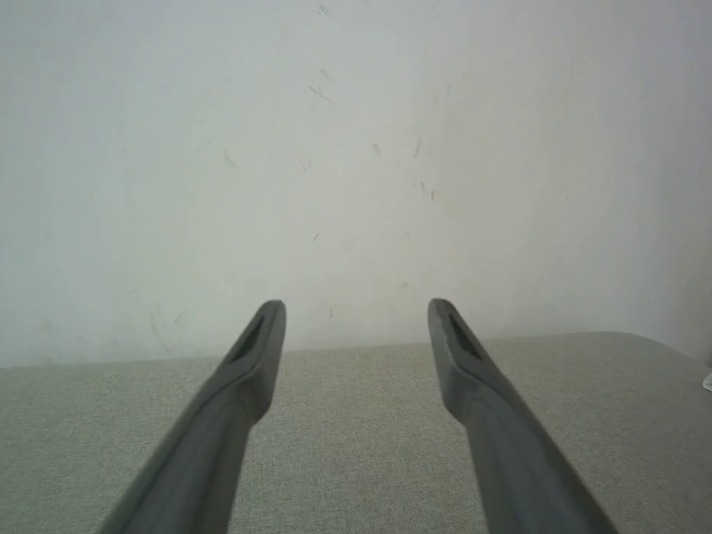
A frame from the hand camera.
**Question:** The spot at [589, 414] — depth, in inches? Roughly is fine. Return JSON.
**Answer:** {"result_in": 15}

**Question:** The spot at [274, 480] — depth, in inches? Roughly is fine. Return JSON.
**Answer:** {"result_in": 11}

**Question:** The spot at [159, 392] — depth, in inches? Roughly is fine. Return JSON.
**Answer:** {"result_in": 15}

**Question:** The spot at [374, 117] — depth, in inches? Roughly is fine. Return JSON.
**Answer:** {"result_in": 20}

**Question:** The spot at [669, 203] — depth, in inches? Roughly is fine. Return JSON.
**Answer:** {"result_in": 27}

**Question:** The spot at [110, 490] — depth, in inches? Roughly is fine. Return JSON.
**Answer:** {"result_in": 10}

